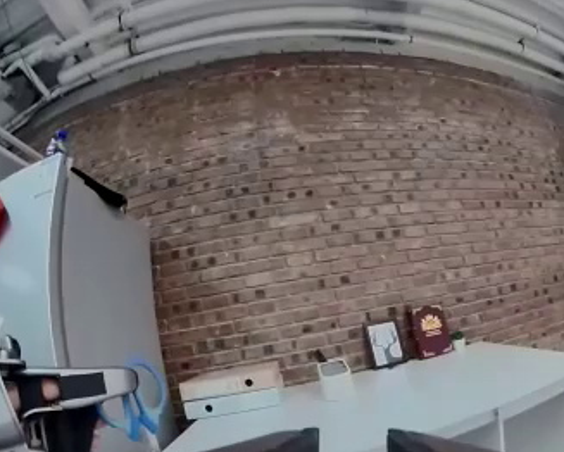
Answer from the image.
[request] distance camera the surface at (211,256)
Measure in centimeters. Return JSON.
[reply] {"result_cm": 117.2}
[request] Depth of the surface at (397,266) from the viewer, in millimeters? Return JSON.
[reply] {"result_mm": 1094}
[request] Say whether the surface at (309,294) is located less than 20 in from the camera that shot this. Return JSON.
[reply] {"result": false}
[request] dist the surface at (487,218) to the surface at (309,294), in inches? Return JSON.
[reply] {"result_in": 41.2}
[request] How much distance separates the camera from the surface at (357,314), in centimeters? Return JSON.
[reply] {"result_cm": 103.3}
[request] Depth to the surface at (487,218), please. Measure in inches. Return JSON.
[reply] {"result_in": 45.5}
